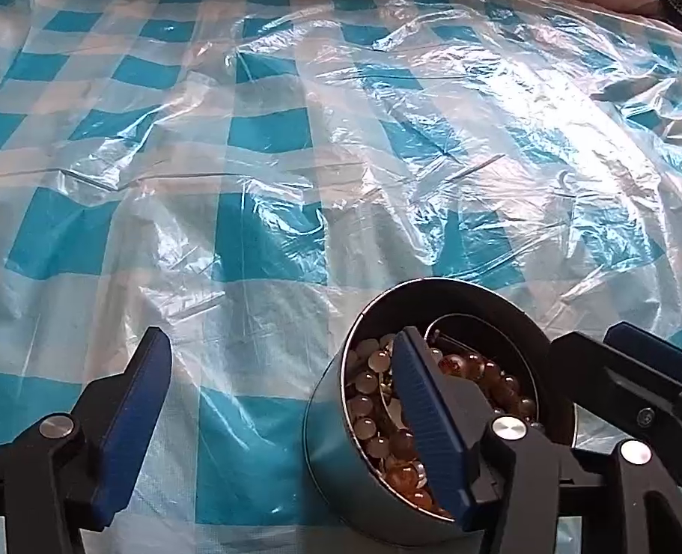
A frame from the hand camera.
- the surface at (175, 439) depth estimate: 15.9 cm
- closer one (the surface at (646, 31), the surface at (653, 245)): The surface at (653, 245)
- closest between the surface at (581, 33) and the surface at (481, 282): The surface at (481, 282)
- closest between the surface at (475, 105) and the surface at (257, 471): The surface at (257, 471)
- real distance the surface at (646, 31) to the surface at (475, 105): 57.1 cm
